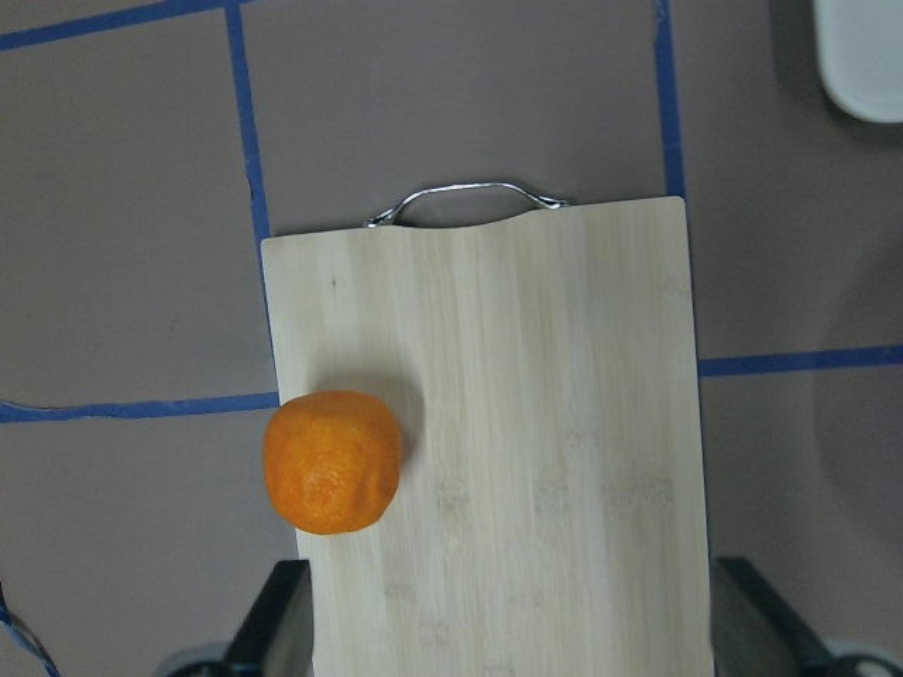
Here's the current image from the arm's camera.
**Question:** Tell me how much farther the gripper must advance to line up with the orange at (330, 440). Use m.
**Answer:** 0.163m

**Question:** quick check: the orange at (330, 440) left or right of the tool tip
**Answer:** left

